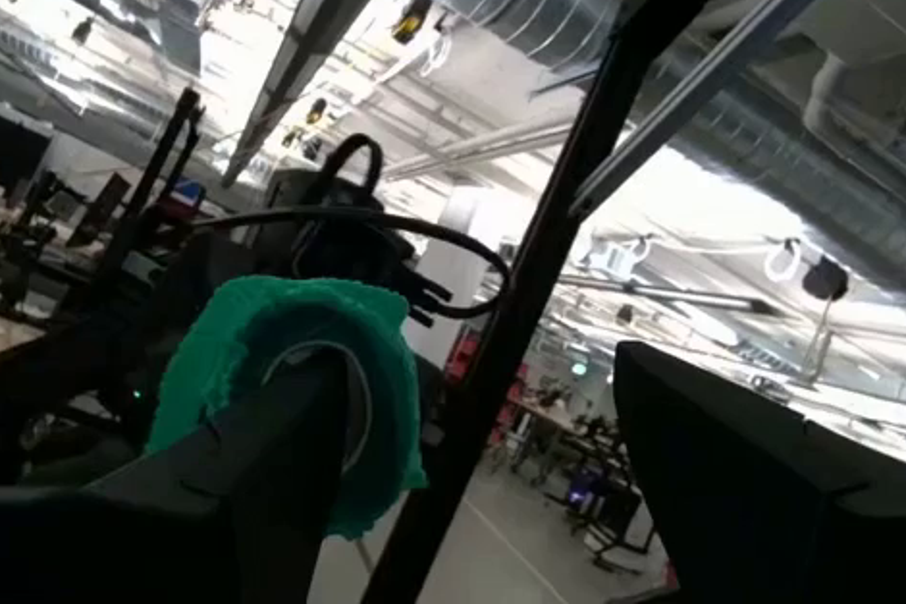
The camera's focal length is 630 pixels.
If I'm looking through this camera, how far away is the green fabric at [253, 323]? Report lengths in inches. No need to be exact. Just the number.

4

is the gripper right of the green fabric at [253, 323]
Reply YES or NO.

YES

